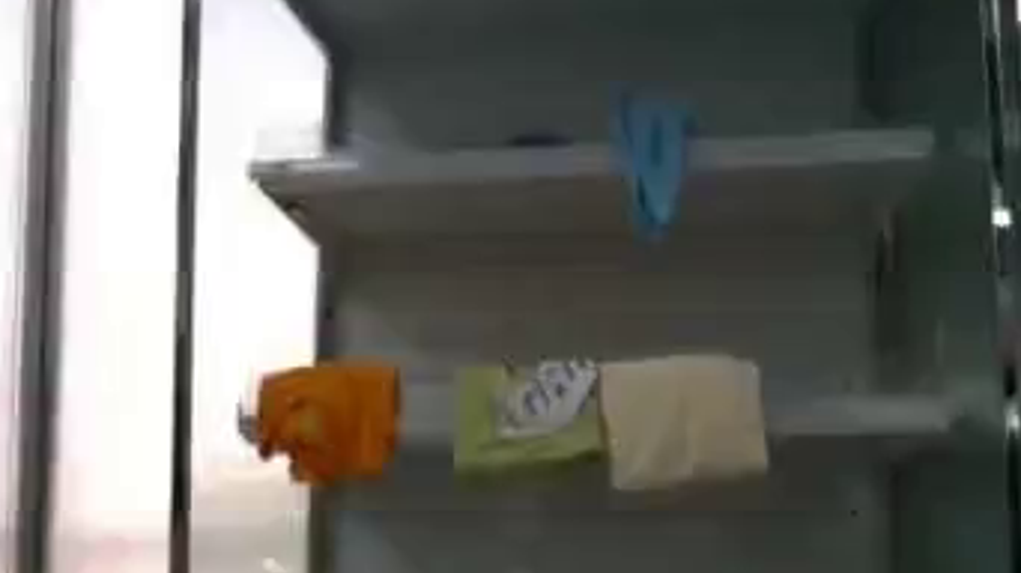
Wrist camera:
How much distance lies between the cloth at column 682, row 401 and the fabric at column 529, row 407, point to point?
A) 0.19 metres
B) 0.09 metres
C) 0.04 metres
A
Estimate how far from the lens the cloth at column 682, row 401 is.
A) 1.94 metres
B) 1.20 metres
B
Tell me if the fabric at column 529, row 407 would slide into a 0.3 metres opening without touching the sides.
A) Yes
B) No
A
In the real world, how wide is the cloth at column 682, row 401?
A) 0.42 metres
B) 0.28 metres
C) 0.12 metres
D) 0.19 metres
D
